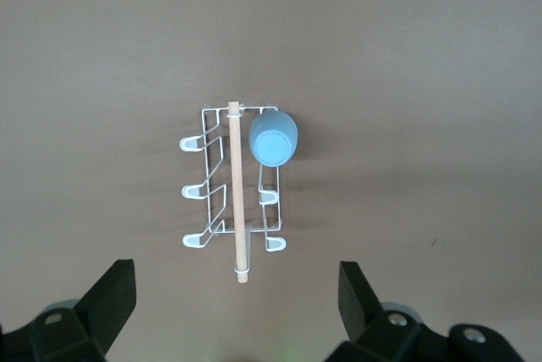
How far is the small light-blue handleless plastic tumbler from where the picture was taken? 46.8 cm.
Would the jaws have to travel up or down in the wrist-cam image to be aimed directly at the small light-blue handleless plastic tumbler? Up.
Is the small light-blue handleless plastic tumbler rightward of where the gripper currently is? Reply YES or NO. YES.
